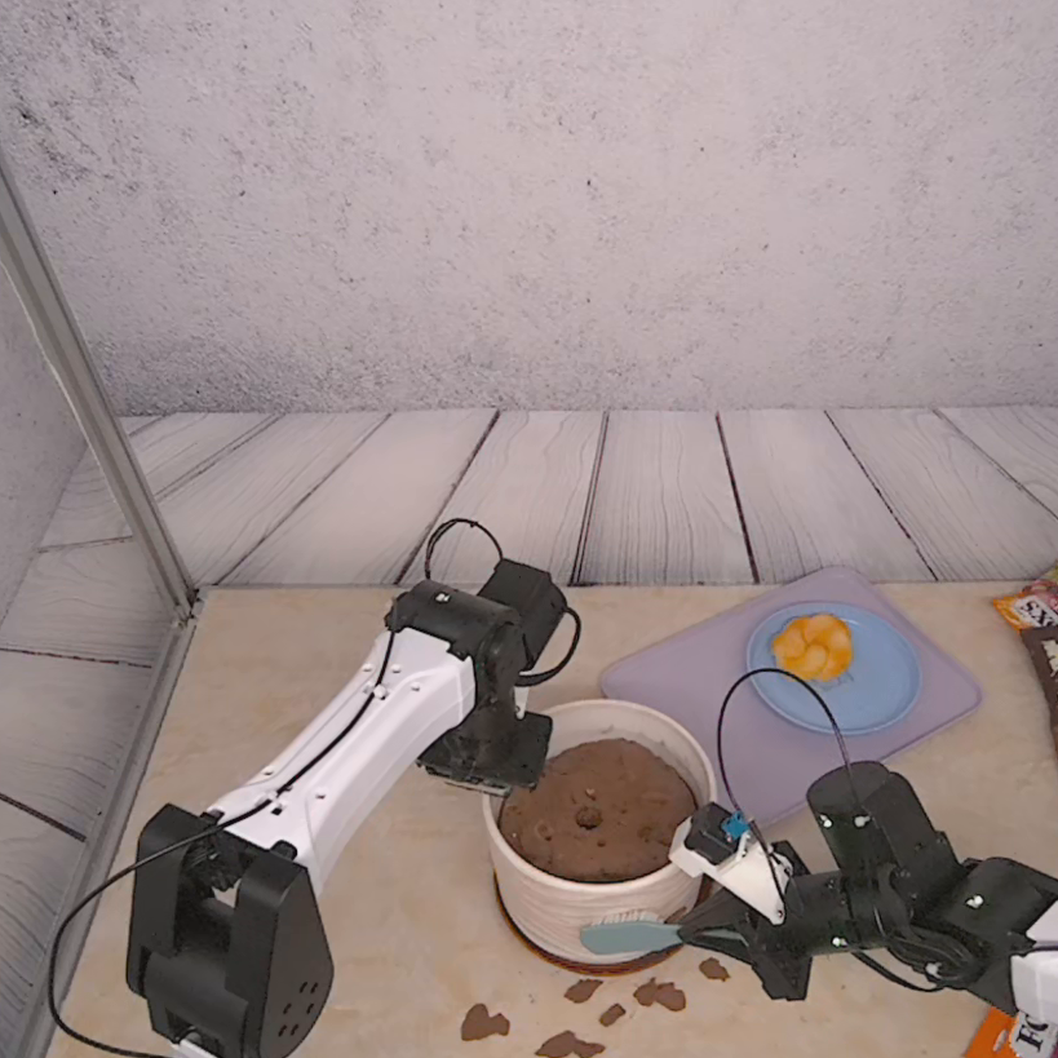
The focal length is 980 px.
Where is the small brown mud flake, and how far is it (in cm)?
(563, 1043), 87.0 cm
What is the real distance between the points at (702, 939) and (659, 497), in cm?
58.0
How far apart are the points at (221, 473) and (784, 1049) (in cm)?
86.9
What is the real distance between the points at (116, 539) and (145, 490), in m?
0.066
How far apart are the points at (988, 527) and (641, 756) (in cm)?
58.1
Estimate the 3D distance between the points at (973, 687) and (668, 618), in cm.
36.6
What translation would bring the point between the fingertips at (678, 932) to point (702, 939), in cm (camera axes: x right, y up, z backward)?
1.7, -0.2, 1.4
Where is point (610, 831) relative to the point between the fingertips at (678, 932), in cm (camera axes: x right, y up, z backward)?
-5.2, 6.0, -11.1
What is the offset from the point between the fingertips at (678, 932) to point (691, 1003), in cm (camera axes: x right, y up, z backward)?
2.3, -10.0, -12.5
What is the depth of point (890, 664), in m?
1.135
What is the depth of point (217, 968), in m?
0.509
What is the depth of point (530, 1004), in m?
0.894
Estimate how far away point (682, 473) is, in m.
1.140
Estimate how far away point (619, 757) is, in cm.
92.8
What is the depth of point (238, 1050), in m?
0.505
